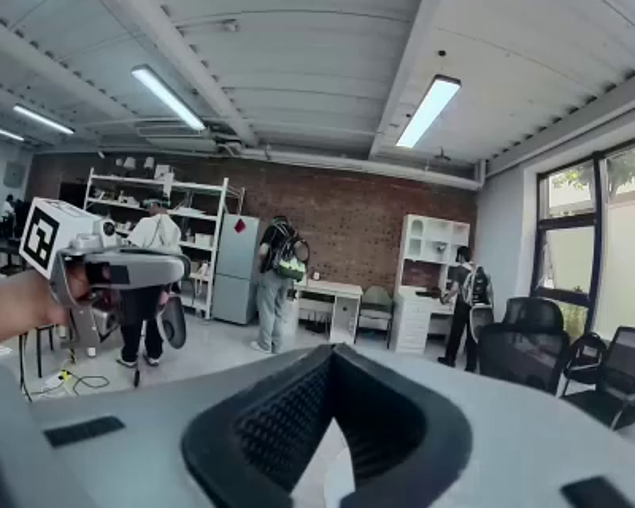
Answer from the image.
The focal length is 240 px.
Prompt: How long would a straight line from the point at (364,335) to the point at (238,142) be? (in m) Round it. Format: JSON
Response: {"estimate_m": 3.4}

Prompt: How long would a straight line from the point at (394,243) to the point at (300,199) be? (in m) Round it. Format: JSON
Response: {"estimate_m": 1.6}

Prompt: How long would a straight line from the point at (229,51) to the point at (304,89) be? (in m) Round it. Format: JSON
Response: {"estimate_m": 0.8}

